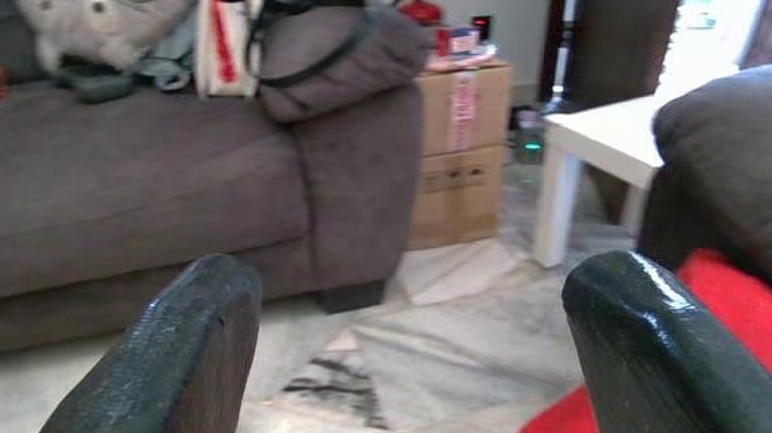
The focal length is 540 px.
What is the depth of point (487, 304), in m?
1.115
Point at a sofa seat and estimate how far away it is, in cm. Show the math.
Location: (64, 190)
Edges: (94, 105), (126, 271)
Apparent size = sqrt((126 - 94)^2 + (271 - 105)^2) = 169 px
True size: about 28.1 cm
Depth = focal length * true size / apparent size = 540 * 28.1 / 169 = 89.8 cm
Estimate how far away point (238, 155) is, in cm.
86.0
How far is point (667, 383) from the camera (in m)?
0.068
